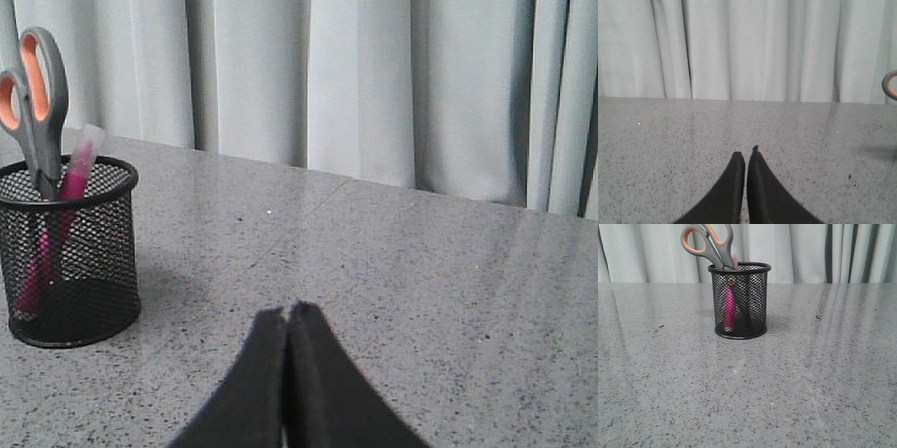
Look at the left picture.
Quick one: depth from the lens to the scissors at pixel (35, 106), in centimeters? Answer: Estimated at 37.8 cm.
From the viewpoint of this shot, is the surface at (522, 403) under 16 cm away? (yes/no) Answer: no
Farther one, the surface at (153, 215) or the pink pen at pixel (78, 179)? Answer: the surface at (153, 215)
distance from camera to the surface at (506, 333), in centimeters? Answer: Somewhere near 40.0 cm.
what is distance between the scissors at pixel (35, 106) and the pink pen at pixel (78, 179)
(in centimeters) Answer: ~5.4 cm
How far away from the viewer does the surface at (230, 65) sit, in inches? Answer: 27.4 in or so.
